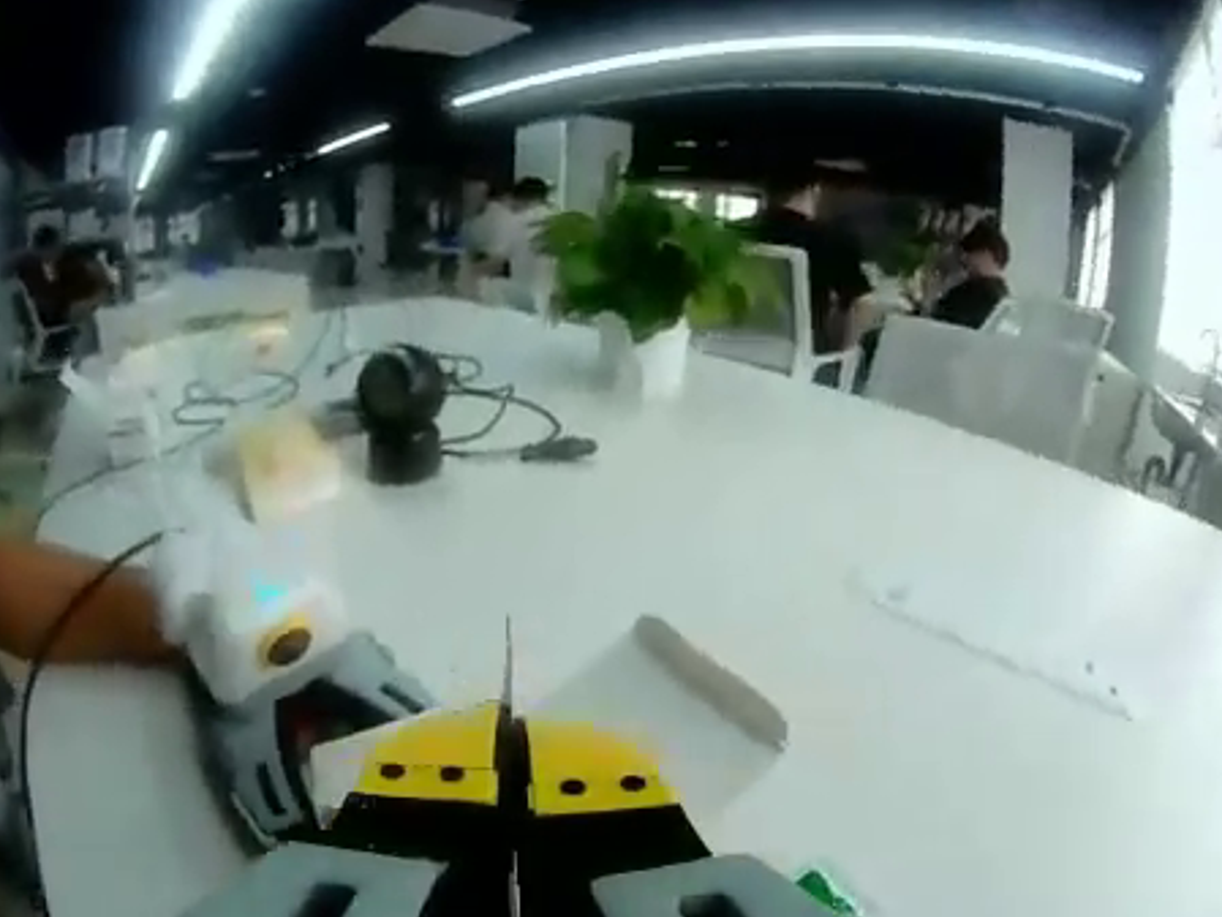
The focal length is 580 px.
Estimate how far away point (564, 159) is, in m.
4.56
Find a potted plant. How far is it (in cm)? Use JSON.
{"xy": [649, 268], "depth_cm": 76.0}
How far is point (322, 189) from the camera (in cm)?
460.0
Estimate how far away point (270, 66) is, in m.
3.29
